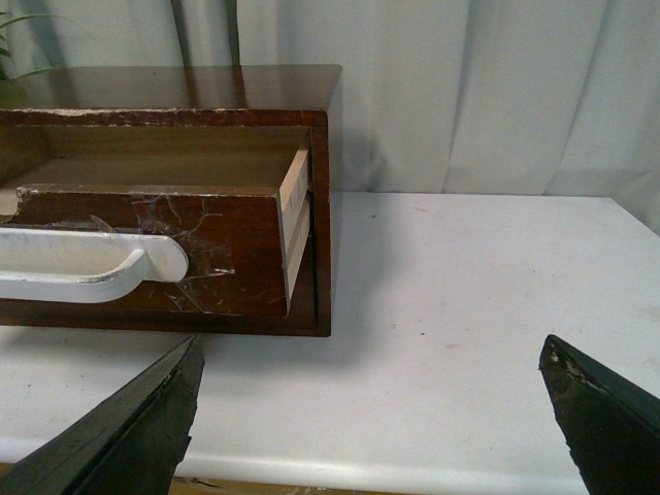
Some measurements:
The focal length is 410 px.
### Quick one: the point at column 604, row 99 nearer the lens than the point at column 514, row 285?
no

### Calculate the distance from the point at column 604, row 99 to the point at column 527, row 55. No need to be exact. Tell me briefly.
Around 13 cm.

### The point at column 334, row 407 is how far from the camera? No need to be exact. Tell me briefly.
33 cm from the camera.

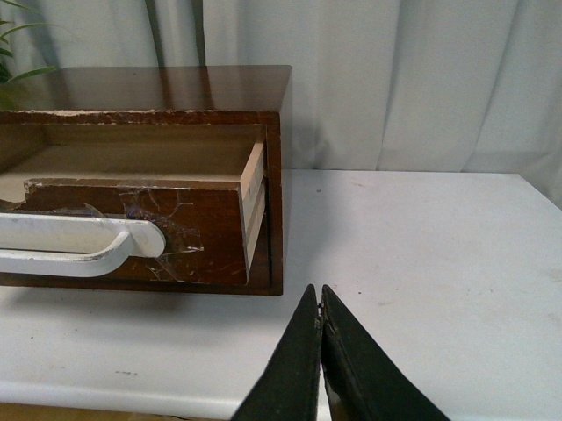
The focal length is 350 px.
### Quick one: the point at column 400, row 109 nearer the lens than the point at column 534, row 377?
no

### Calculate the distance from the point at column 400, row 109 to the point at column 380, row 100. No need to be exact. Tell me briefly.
Around 4 cm.

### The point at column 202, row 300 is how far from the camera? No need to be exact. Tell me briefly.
39 cm from the camera.

